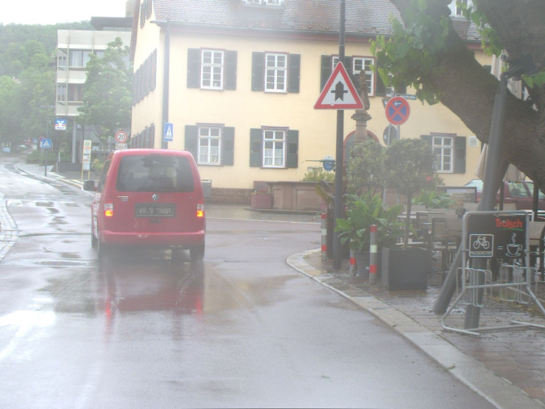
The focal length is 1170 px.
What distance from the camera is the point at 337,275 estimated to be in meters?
17.3

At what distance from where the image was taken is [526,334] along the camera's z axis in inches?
434

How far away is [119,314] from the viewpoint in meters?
18.3

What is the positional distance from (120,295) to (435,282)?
563 cm

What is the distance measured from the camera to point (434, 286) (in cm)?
1468

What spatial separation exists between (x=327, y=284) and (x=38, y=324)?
514 centimetres

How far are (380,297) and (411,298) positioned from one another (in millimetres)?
609

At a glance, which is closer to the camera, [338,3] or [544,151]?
[544,151]

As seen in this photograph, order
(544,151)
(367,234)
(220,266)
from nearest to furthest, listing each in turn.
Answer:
(544,151)
(367,234)
(220,266)

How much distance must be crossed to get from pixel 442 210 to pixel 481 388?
38.5 ft

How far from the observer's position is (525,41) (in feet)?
36.8

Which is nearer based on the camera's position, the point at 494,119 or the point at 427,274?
the point at 494,119

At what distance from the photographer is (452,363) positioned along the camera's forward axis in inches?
374

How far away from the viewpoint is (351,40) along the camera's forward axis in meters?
48.0

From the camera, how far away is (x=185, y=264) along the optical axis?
60.2 feet

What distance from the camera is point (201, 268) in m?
18.3

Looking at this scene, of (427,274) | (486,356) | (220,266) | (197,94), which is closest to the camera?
(486,356)

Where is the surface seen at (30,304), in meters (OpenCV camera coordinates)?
(-2.70, 1.11, 13.06)

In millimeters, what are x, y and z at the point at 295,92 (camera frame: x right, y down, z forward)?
(958, -4540, 47763)

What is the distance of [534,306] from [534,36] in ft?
8.26

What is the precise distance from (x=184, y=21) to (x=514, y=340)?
3727 cm

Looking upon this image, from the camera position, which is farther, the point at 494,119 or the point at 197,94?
the point at 197,94

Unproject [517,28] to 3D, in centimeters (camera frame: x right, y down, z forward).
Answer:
(236, -168, 1120)
